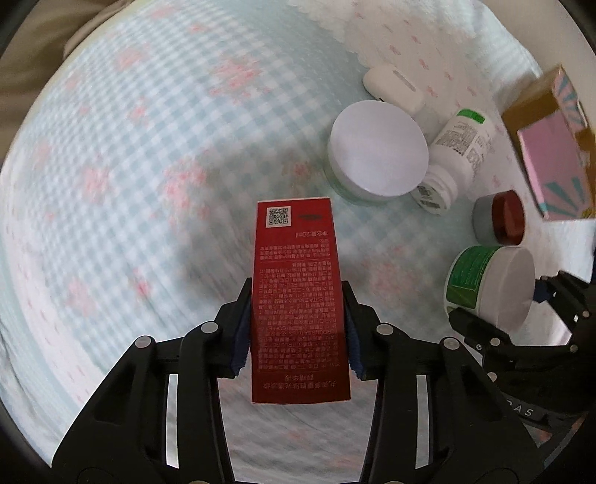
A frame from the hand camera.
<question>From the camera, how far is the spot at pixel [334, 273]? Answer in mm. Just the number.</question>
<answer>96</answer>
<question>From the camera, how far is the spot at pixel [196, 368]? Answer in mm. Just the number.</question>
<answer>55</answer>
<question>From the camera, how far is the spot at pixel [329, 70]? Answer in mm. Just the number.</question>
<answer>176</answer>
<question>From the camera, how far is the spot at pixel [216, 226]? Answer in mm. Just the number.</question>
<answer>165</answer>
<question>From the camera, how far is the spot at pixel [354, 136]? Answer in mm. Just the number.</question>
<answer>139</answer>
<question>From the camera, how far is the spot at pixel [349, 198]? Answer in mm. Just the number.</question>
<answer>167</answer>
